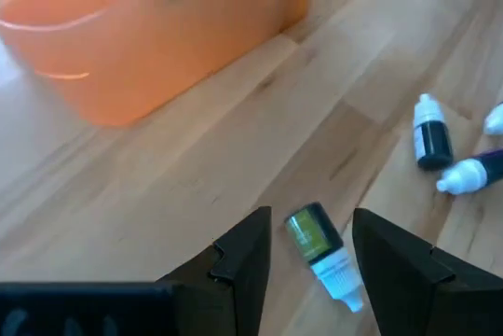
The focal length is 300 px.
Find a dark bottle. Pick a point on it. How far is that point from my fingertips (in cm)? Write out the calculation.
Where the fingertips would meet: at (318, 223), depth ≈ 11.0 cm
Dark bottle: at (433, 150), depth ≈ 16.6 cm
Ahead = object depth - fingertip depth = 16.6 - 11.0 = 5.6 cm
Right of the fingertips ≈ 6.9 cm
Down from the fingertips ≈ -3.0 cm
Straight-line distance = sqrt(ahead^2 + right^2 + down^2) = sqrt(5.6^2 + 6.9^2 + (-3.0)^2) = 9.4 cm
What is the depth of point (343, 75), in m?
0.197
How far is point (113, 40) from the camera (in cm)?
10.6
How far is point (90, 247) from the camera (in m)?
0.126
